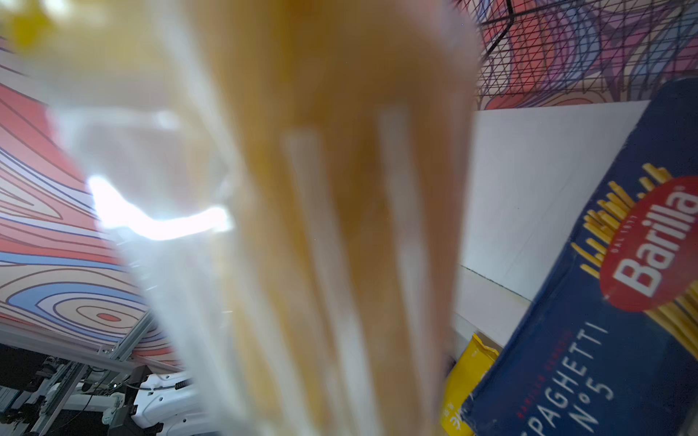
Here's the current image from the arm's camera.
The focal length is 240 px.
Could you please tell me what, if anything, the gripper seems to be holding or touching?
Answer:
Possibly a clear plastic package, though no fingers are visible
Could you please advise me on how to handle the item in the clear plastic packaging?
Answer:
Hold it gently but securely, so the clear plastic doesn't tear or slip.
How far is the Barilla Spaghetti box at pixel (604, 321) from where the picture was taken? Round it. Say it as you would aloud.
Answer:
thirteen centimetres
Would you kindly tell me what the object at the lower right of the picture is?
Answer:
A blue Barilla spaghetti box
